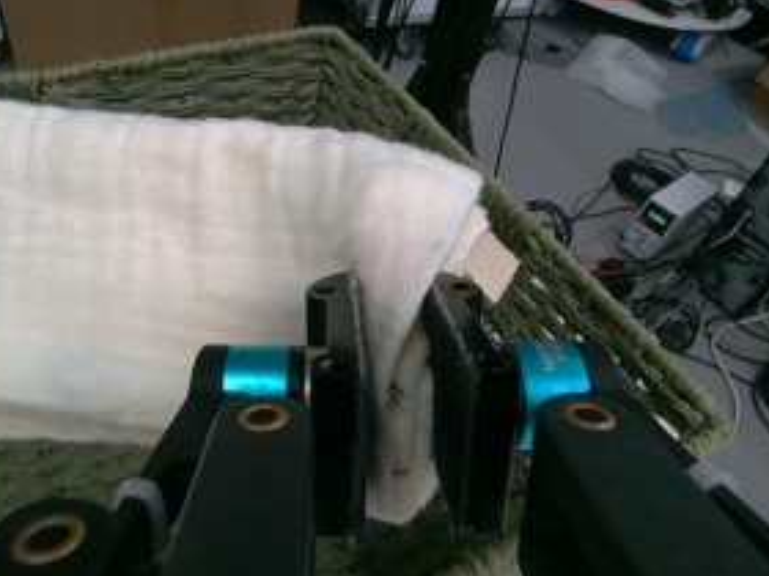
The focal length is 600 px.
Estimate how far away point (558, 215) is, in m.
1.47
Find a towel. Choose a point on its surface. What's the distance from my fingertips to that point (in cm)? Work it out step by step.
Where the fingertips would meet: pixel (373, 335), depth: about 11.2 cm
Towel: pixel (86, 261), depth: about 13.9 cm
Ahead = object depth - fingertip depth = 13.9 - 11.2 = 2.7 cm
Right of the fingertips: about -6.5 cm
Down from the fingertips: about -1.6 cm
Total distance = sqrt(ahead^2 + right^2 + down^2) = sqrt(2.7^2 + (-6.5)^2 + (-1.6)^2) = 7.2 cm
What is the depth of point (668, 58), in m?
2.24
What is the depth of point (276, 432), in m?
0.06
